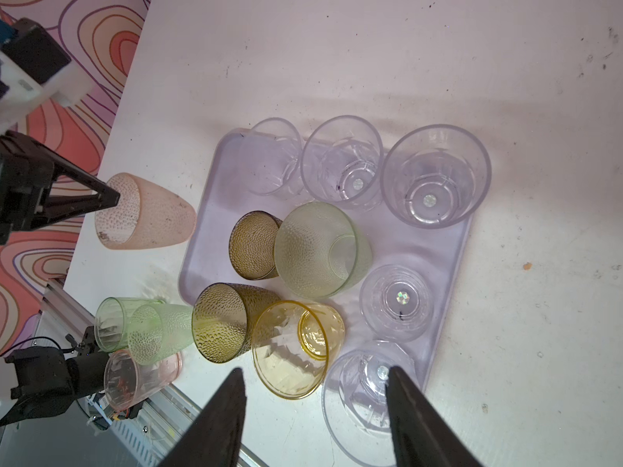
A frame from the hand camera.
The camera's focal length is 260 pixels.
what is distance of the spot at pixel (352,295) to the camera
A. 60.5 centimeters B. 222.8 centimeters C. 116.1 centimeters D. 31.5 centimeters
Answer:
D
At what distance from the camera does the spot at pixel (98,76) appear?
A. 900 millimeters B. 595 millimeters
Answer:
B
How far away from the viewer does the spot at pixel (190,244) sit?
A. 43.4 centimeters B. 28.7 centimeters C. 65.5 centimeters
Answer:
A
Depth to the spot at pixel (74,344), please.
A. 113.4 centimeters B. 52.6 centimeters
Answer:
B
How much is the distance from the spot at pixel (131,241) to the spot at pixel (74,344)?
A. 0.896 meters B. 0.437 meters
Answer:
B
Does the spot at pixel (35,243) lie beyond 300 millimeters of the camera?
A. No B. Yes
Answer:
B
